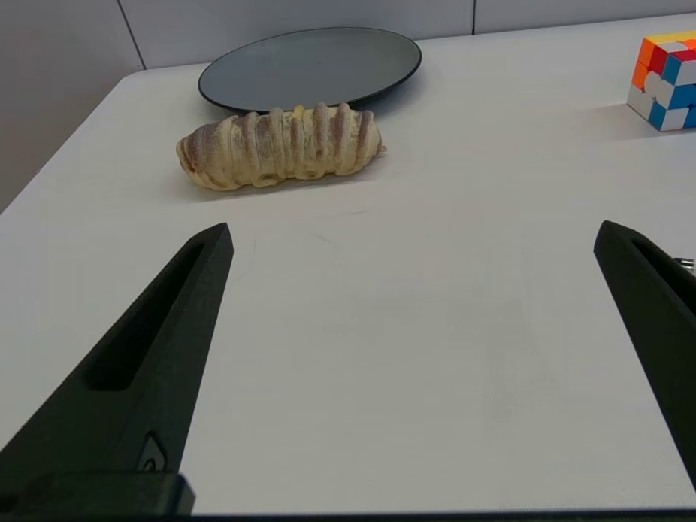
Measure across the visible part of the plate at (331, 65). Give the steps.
True size ≈ 22.0 cm
Edges: (199, 80), (421, 56)
Size in pixels = √((421 − 199)² + (80 − 56)²) = 223 px
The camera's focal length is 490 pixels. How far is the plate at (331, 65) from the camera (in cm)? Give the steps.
Distance from the camera = focal length × true size ÷ size in pixels = 490 × 22.0 ÷ 223 = 48.3 cm
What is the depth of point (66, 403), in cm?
7.0
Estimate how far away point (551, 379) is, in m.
0.22
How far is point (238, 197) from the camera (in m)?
0.36
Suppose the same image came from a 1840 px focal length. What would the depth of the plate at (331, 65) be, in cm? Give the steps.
Distance from the camera = focal length × true size ÷ size in pixels = 1840 × 22.0 ÷ 223 = 181.5 cm
